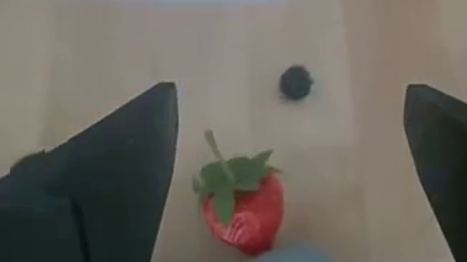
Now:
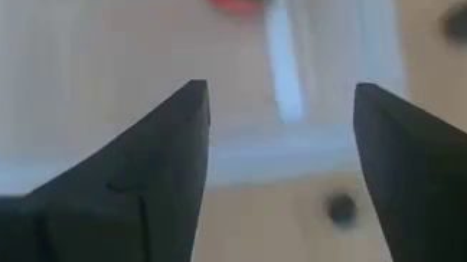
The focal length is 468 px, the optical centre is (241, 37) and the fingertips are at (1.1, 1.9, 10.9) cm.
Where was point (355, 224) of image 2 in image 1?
[306, 102]
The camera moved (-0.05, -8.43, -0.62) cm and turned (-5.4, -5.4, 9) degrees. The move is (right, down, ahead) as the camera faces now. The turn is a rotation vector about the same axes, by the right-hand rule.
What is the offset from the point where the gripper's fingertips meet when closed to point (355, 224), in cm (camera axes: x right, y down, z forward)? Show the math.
In image 1: (306, 102)
Lens distortion: small
With the camera's turn undone = (306, 102) rotated by (5.4, 5.4, -9) degrees = (357, 44)
Disparity in y = 44 - 224 = -180 px
Pixels from centre = 44 - 37 = 7 px
Depth = (focal length * move down - pixels from centre * move ahead) / disparity = (468 * (-8.43) - 7 * (-0.62)) / (-180) = (-3945.24 - (-4.34)) / (-180) = -3940.9 / (-180) = 21.9 cm
Right of the camera = (x - centre x) * depth / focal length = (355 - 241) * 21.9 / 468 = 5.3 cm
Down from the camera = (y - centre y) * depth / focal length = (224 - 37) * 21.9 / 468 = 8.8 cm
Offset = (right, down, depth) - fingertips = (5.3, 8.8, 21.9) - (1.1, 1.9, 10.9) = (4.2, 6.9, 11.0) cm
Between the fingers? no
